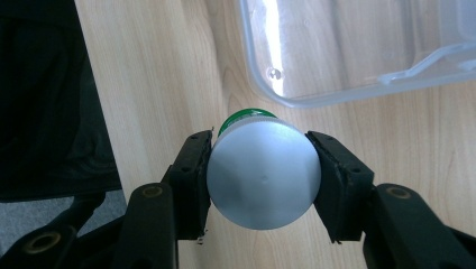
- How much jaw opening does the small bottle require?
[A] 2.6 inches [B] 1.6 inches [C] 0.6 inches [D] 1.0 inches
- B
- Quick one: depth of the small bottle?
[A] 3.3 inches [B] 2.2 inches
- A
